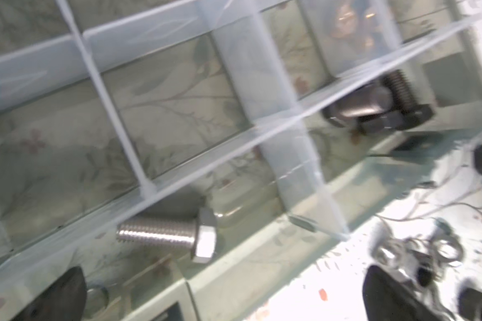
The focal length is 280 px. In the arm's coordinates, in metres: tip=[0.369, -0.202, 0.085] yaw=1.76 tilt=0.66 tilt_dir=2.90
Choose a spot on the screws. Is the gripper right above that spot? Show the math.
Screws: pixel (170, 234)
Where the gripper would land: (194, 241)
Error right in the picture ≈ -0.012 m
Error up in the picture ≈ 0.003 m
Picture right, in the arm's axes = (cos(yaw), sin(yaw)) = (cos(1.76), sin(1.76)) = (-0.188, 0.982)
Picture up, in the arm's axes = (-sin(yaw), cos(yaw)) = (-0.982, -0.188)
Move = error right × picture right + error up × picture up = -0.012 × (-0.188, 0.982) + 0.003 × (-0.982, -0.188) = (-0.001, -0.012) m
New position = tip + move = (0.369, -0.202) + (-0.001, -0.012) = (0.368, -0.214) m
Distance to move = √((-0.001)² + (-0.012)²) = 0.012 m
Lined up (within 0.02 m)? 0.012 < 0.02, so yes
